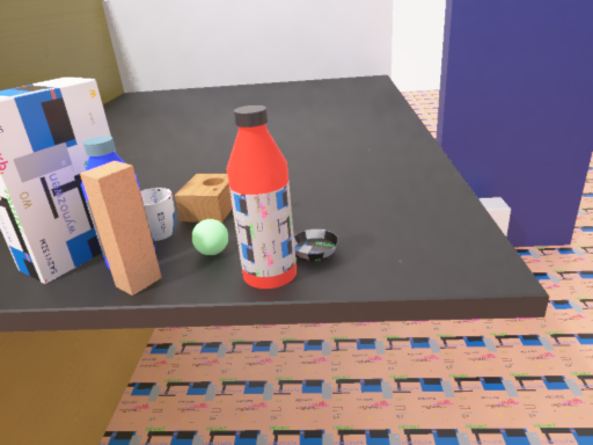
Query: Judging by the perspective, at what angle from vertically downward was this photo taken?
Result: 62°
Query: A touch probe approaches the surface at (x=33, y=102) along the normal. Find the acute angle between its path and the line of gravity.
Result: 90°
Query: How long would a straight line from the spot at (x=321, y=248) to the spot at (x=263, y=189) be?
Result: 5.5 in
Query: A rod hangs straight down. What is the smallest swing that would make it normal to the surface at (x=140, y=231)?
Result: 90°
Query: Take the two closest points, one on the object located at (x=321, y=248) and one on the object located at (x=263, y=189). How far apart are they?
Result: 0.3 in
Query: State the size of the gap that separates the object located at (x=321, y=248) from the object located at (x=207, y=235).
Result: 2.9 in
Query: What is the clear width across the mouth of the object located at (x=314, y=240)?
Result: 2.2 in
